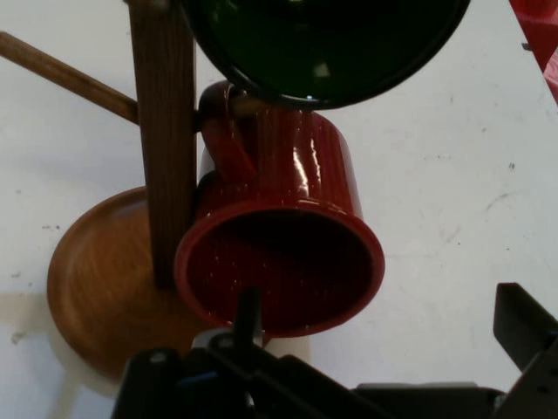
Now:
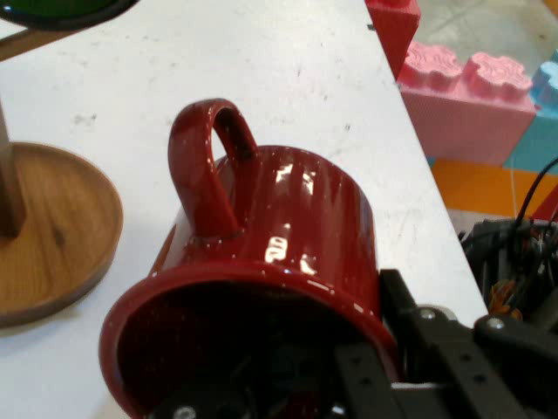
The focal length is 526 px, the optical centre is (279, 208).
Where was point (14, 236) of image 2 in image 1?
hidden
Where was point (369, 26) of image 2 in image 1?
[524, 45]
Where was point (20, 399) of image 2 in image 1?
out of view
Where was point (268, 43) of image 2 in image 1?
hidden
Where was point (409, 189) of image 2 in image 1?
out of view
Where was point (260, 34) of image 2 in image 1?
hidden
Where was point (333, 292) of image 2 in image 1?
moved
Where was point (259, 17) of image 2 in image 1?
hidden
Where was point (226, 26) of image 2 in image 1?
hidden
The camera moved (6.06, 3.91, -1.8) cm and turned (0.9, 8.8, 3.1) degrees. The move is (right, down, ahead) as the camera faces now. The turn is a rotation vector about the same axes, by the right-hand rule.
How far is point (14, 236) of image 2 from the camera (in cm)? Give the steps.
Match in image 1: hidden, so can't triangulate
Depth by eye ≈ 33.4 cm
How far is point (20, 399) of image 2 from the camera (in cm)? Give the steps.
Match in image 1: out of view, so can't triangulate
Depth by eye ≈ 28.4 cm
